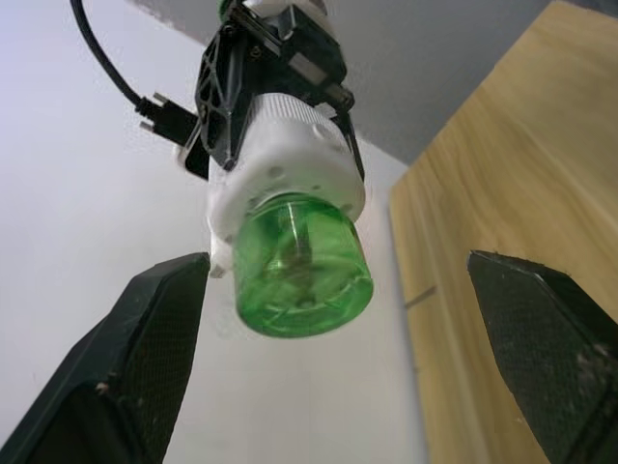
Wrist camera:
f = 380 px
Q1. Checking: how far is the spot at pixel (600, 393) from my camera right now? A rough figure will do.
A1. about 6 cm

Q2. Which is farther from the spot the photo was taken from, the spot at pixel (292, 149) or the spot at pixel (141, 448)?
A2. the spot at pixel (292, 149)

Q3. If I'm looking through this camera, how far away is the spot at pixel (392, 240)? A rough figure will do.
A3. about 52 cm

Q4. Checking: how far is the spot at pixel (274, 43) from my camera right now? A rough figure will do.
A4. about 16 cm

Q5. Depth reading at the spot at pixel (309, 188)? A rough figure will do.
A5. about 13 cm

